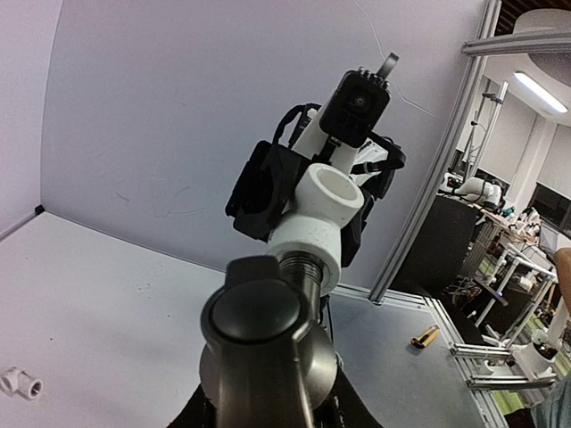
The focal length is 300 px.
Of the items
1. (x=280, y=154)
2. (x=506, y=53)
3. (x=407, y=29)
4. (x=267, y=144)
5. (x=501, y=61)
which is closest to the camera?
(x=280, y=154)

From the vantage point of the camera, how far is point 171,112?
0.66m

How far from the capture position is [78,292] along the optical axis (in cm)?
53.0

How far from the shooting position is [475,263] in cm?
245.0

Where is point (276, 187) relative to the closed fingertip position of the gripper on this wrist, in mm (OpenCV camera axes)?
(-1, -64, 78)

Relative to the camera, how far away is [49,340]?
40.2 centimetres

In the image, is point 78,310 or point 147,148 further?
point 147,148

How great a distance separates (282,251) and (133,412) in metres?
0.43

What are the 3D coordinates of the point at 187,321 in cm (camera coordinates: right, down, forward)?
(-18.6, 23.3, 58.0)

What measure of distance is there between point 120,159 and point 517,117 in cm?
588.0

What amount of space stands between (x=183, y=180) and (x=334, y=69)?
1.441 feet

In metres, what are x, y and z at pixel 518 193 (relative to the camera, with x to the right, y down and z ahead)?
(4.499, -0.274, 4.444)

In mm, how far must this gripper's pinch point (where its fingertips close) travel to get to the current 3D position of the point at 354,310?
736

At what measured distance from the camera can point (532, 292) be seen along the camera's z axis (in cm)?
183.3

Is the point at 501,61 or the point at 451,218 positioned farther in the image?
the point at 501,61

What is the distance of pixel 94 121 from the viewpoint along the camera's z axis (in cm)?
66.5

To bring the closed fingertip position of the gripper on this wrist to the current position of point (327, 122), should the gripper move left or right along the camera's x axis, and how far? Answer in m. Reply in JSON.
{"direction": "right", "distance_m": 0.035}

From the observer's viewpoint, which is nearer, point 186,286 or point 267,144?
point 267,144

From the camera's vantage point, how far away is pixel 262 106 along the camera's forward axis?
25.61 inches

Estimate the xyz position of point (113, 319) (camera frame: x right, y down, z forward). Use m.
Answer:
(-0.322, 0.218, 0.510)

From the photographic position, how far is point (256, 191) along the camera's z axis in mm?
222

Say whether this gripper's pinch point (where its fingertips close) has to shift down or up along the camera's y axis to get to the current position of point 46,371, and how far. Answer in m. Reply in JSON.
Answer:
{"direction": "down", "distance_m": 0.215}

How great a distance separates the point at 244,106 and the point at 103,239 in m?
0.51

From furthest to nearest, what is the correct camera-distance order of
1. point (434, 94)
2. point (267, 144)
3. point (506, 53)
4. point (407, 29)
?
point (434, 94) > point (407, 29) > point (506, 53) > point (267, 144)

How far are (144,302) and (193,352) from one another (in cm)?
15.9

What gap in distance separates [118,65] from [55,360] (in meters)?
0.65

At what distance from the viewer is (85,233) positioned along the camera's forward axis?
0.71 metres
